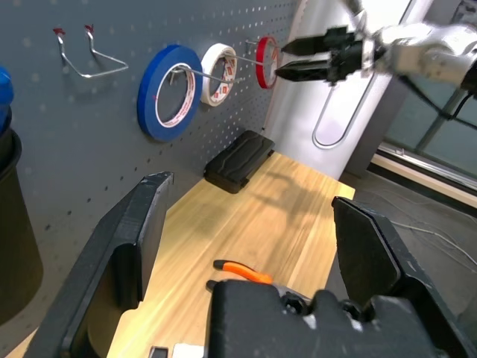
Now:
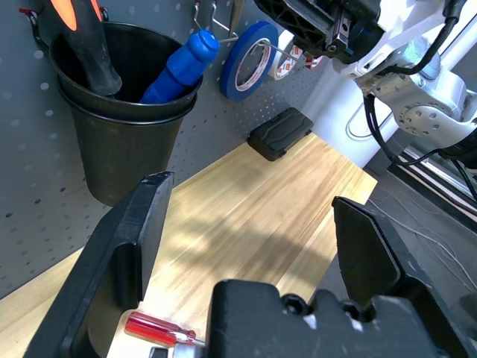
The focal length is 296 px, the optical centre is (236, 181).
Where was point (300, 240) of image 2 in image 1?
[281, 279]
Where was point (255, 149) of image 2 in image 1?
[214, 184]
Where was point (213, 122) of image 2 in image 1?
[148, 168]
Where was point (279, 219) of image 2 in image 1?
[253, 259]
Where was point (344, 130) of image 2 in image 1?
[311, 142]
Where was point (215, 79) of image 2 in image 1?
[131, 120]
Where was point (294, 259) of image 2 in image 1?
hidden
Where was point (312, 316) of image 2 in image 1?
on the gripper
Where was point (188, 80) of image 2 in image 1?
moved
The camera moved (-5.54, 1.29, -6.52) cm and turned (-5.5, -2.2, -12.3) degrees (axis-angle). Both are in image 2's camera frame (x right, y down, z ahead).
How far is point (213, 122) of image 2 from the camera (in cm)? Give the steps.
Same point in image 1: (148, 168)
Lens distortion: small
Without the rotation = (148, 168) rotated by (5.5, 2.2, 12.3) degrees = (167, 122)
Shift in x = 167 - 213 = -46 px
Pixels from centre = 167 - 236 = -69 px
Depth = (focal length * move right - pixels from centre * move ahead) / shift = (296 * (-5.54) - (-69) * (-6.52)) / (-46) = (-1639.84 - 449.88) / (-46) = -2089.72 / (-46) = 45.4 cm
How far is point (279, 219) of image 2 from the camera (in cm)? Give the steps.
Same point in image 1: (253, 259)
Lens distortion: small
Without the rotation = (253, 259) rotated by (5.5, 2.2, 12.3) degrees = (250, 233)
Shift in x = 250 - 279 = -29 px
Pixels from centre = 250 - 236 = 14 px
Depth = (focal length * move right - pixels from centre * move ahead) / shift = (296 * (-5.54) - 14 * (-6.52)) / (-29) = (-1639.84 - (-91.28)) / (-29) = -1548.56 / (-29) = 53.4 cm
